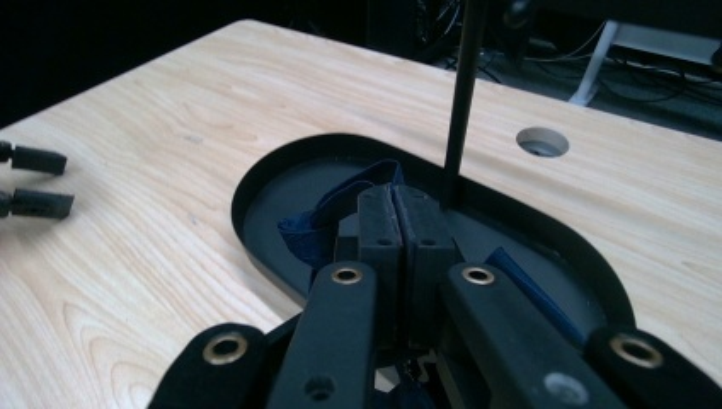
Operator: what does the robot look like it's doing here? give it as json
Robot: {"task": "handling a dark blue strap or piece of fabric at the black tray"}
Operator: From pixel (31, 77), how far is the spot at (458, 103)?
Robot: around 99.4 cm
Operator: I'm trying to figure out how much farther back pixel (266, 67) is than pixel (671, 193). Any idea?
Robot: around 20.6 cm
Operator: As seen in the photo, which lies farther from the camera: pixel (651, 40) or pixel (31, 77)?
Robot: pixel (651, 40)
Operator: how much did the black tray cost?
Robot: can't tell from a photo
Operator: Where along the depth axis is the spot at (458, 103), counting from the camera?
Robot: around 23.2 cm
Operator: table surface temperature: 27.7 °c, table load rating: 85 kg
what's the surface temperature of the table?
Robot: the table's surface temperature is 27.7 °c.
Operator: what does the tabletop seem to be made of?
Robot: it looks like light wood or a wood-grain laminate.
